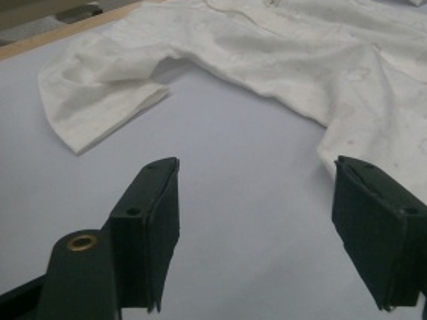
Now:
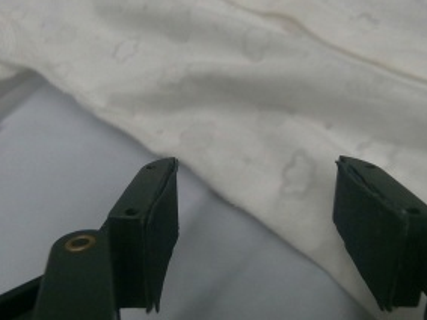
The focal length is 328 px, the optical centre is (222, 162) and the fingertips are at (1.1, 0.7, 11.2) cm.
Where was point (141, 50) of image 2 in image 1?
[246, 55]
